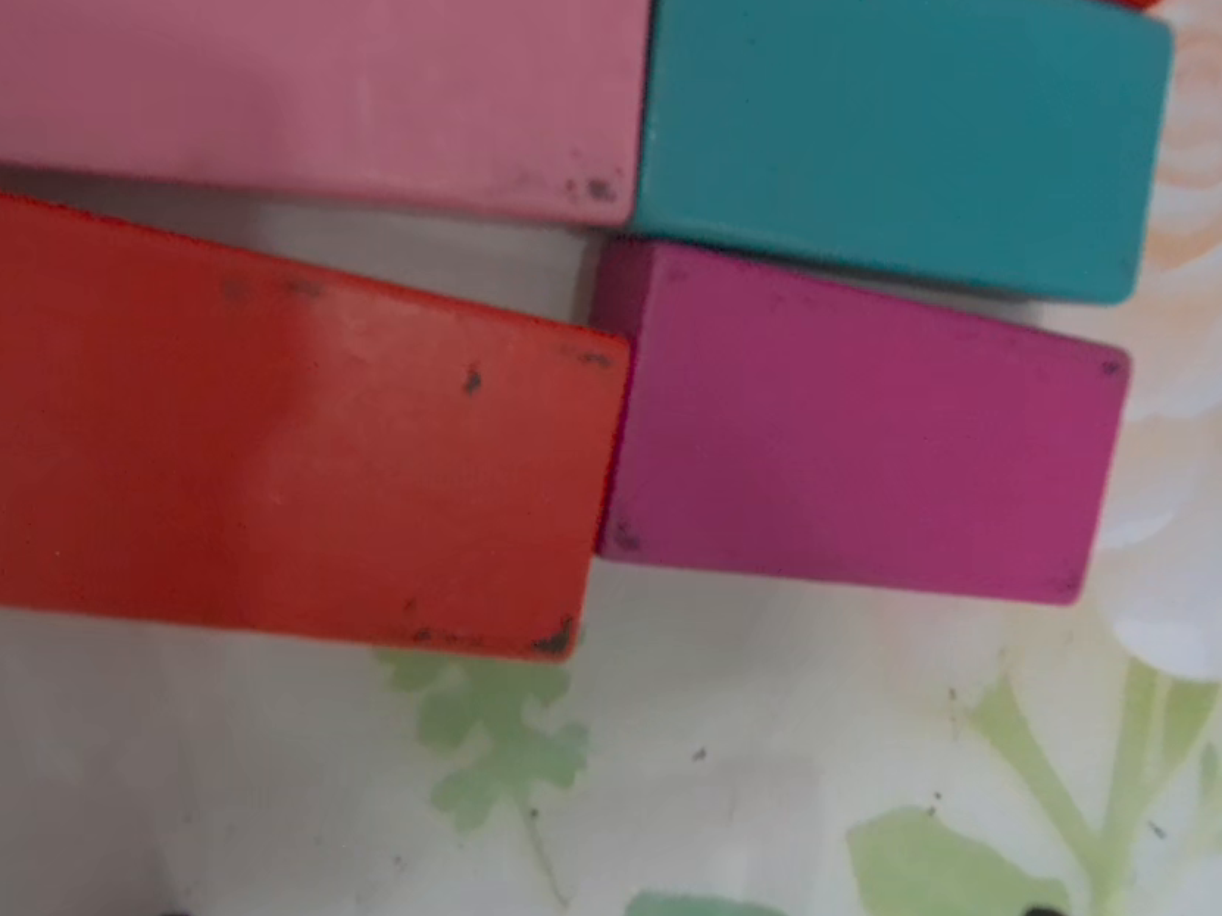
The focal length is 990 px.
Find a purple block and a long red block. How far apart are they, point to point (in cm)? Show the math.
Purple block: at (859, 435), depth: about 10.2 cm
Long red block: at (134, 424), depth: about 7.9 cm
Difference in the image plane: about 6.3 cm
Depth difference = 10.2 - 7.9 = 2.3 cm
Distance = sqrt(difference in the image plane^2 + depth difference^2) = sqrt(6.3^2 + 2.3^2) = 6.7 cm
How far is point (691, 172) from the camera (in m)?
0.09
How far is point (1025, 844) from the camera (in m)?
0.14
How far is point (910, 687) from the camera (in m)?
0.13
